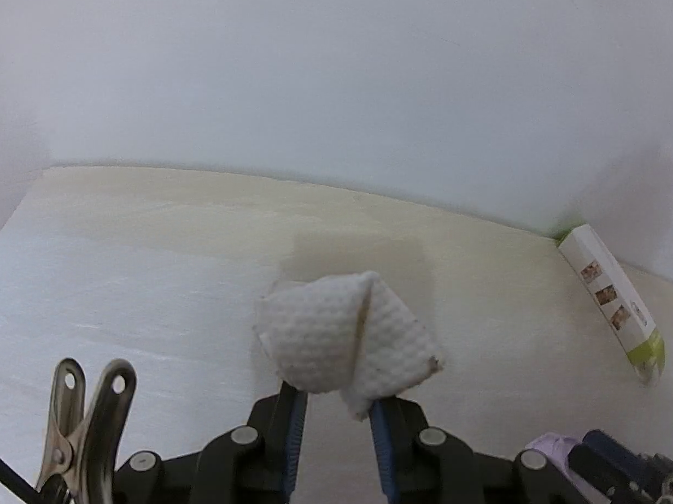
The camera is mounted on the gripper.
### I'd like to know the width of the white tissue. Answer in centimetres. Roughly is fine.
Something like 4 centimetres.

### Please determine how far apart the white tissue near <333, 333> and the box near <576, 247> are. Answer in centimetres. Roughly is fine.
roughly 38 centimetres

